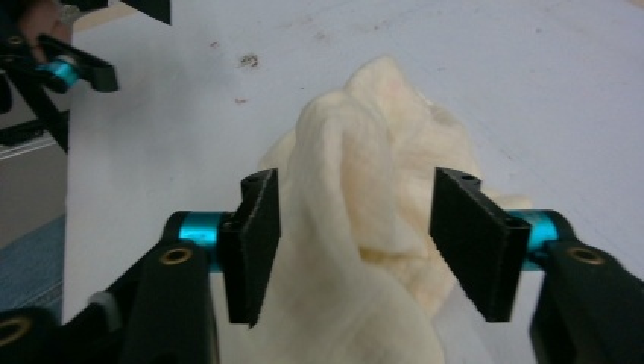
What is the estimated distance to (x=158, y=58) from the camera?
333mm

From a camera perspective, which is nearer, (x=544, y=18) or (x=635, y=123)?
(x=635, y=123)

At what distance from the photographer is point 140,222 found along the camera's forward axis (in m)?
0.22

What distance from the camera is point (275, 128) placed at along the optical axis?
10.12 inches

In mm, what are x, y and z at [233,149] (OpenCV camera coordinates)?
(-67, -24, 249)

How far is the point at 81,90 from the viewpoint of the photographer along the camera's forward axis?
0.32m

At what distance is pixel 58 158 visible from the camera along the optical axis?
1210 millimetres

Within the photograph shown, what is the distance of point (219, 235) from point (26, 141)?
167.0 cm

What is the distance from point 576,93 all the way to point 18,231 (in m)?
1.43

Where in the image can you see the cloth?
(365, 188)

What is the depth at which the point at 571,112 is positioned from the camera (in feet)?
0.77

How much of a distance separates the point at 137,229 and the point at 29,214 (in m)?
1.21

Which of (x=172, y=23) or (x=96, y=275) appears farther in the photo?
(x=172, y=23)

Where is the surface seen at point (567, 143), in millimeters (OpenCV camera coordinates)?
(165, -26, 220)

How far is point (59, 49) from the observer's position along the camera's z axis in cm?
18.7

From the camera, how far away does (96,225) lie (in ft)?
0.74

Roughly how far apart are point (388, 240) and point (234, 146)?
0.472ft

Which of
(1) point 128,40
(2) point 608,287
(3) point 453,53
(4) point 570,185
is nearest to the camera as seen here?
(2) point 608,287
